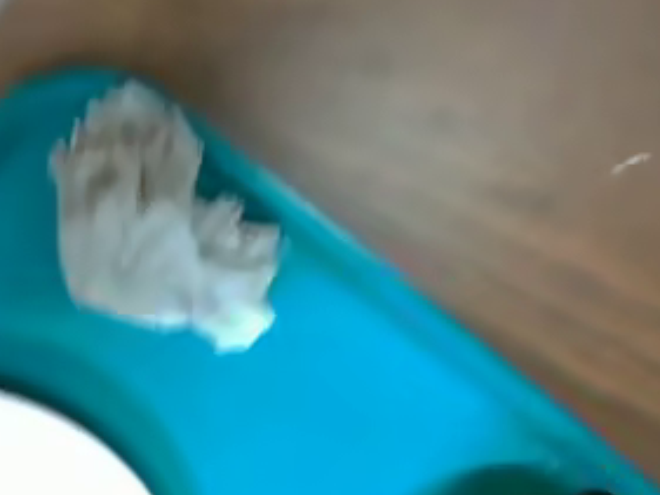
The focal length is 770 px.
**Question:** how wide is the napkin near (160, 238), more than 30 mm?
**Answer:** yes

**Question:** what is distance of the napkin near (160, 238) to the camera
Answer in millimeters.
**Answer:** 249

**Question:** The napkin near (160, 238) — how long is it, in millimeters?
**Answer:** 102

